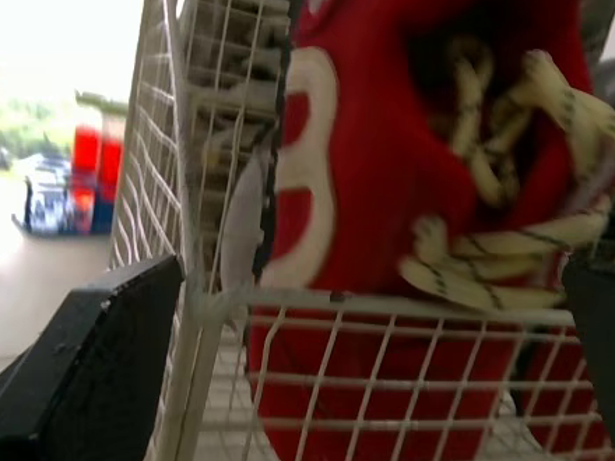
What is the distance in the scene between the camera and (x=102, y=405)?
2.68 inches

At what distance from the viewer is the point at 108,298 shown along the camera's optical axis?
0.073 m

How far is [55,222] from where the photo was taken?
18.30 inches

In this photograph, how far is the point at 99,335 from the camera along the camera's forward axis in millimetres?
68

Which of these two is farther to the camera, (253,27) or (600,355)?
(253,27)

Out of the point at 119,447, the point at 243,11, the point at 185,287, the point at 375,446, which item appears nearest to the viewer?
the point at 119,447

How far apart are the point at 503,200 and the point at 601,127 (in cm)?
2.7

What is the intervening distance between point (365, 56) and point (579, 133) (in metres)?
0.051

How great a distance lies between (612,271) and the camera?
86 millimetres

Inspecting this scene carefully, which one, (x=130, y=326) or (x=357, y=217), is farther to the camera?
(x=357, y=217)

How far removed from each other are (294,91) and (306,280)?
4.6cm

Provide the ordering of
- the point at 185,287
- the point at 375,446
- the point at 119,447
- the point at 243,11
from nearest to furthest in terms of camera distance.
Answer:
the point at 119,447
the point at 185,287
the point at 375,446
the point at 243,11

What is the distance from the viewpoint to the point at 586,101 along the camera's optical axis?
120 mm

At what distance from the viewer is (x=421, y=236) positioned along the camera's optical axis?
0.123m

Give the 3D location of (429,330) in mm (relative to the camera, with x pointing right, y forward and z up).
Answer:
(30, 135, -25)

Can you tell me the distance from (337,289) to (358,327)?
1.1cm

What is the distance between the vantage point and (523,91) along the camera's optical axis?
12.9 centimetres

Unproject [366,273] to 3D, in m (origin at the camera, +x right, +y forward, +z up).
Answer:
(0.013, 0.122, -0.009)

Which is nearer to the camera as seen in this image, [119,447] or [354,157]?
[119,447]

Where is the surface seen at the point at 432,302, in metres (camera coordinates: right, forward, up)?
(0.028, 0.123, -0.016)

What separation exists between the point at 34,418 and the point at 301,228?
0.259 ft

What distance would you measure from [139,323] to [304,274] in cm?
5.6

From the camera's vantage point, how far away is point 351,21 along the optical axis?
122 millimetres
